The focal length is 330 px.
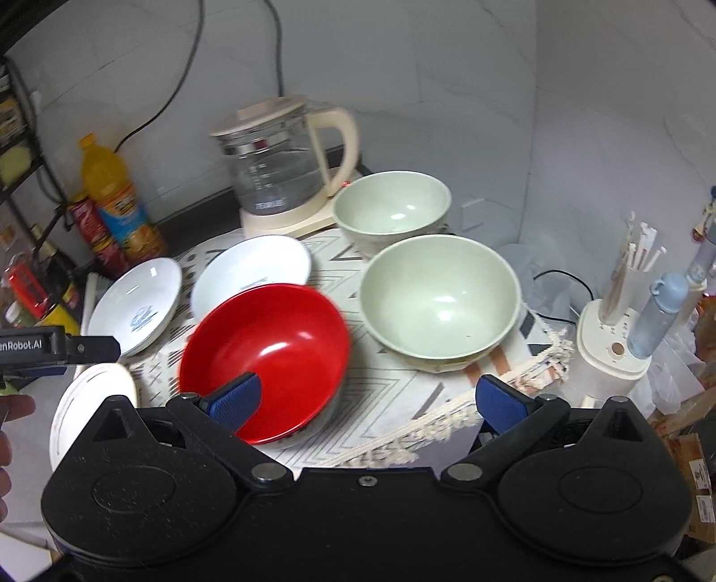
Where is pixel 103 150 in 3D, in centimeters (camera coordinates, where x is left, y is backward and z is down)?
(42.0, -36.7, -23.1)

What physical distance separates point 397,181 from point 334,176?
14.0cm

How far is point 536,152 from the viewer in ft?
2.689

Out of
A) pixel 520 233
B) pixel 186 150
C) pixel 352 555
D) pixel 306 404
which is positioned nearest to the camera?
pixel 352 555

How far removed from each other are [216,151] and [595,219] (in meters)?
0.911

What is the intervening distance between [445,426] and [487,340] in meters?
0.095

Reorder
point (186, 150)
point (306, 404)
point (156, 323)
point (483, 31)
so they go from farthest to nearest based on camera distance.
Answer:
point (483, 31) > point (186, 150) > point (156, 323) > point (306, 404)

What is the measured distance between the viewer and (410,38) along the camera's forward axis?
20.02 inches

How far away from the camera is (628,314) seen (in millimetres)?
570

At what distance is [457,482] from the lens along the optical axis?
53 mm

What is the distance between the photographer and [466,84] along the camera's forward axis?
2.045 feet

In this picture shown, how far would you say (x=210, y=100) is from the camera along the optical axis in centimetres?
45.2

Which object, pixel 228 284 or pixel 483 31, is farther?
pixel 483 31

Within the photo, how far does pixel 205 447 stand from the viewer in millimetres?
62

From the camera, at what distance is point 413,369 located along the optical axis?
0.321m

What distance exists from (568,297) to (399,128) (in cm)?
70.3

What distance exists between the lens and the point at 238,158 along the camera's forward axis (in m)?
0.394

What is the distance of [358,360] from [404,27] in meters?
0.609

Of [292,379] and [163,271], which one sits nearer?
[292,379]

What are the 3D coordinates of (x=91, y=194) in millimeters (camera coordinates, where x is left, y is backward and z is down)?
(446, -382, -164)

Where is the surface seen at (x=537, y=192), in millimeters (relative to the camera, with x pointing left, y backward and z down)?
(-521, -893, -317)

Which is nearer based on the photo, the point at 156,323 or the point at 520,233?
the point at 156,323

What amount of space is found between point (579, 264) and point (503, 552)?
1.028 meters
